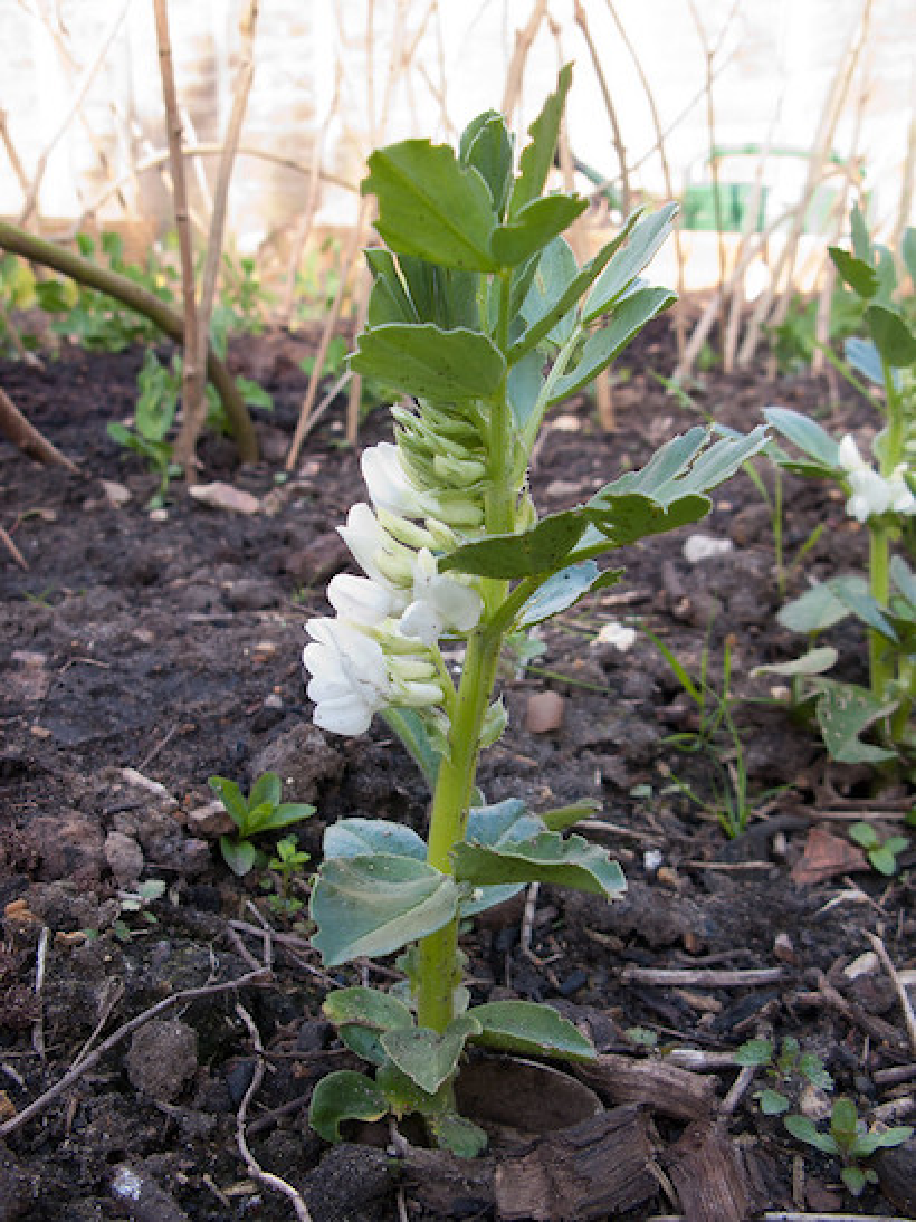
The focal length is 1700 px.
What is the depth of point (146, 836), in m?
0.57
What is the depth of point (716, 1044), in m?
0.55
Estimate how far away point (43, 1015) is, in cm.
49.4
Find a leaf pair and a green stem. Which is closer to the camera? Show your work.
Leaf pair: at (425, 896), depth ≈ 45.1 cm
Green stem: at (881, 597), depth ≈ 69.3 cm
Comparison: 45.1 < 69.3
Answer: leaf pair
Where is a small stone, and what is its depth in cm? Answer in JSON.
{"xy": [161, 1060], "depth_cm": 48.9}
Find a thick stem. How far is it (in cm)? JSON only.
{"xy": [454, 825], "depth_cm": 46.9}
